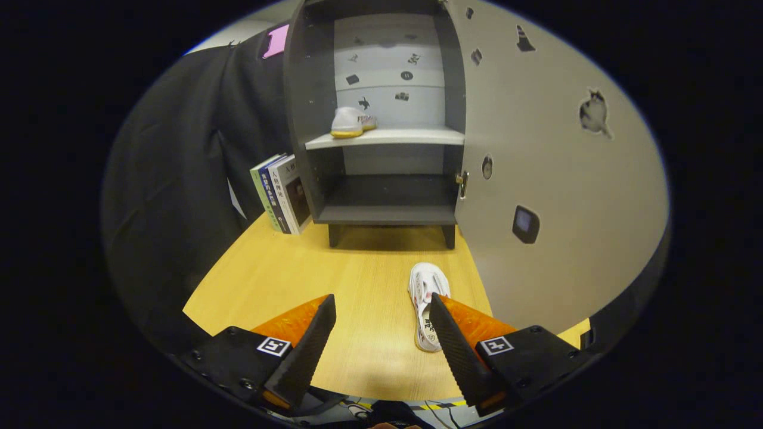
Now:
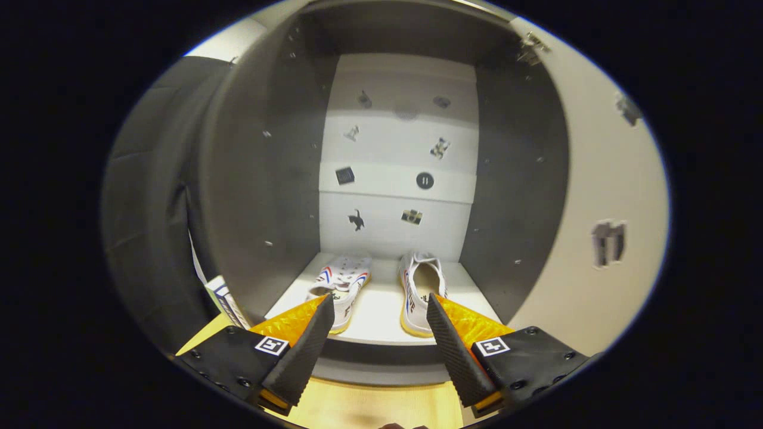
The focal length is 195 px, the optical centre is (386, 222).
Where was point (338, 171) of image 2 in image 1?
[348, 78]
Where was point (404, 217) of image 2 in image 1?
[397, 97]
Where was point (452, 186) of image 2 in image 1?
[427, 77]
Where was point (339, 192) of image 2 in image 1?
[350, 89]
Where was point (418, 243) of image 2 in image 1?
[410, 112]
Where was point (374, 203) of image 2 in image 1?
[375, 91]
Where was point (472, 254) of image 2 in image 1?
[449, 118]
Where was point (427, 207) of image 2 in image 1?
[411, 89]
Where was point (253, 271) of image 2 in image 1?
[304, 115]
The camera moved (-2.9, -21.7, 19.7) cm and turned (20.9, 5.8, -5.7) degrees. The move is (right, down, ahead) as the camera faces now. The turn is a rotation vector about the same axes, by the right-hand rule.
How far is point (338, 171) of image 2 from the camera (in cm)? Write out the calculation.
In image 1: (348, 78)
Lens distortion: too large to triangulate
Estimated depth ≈ 39.3 cm
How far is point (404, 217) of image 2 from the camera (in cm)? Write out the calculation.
In image 1: (397, 97)
Lens distortion: too large to triangulate
Estimated depth ≈ 42.0 cm
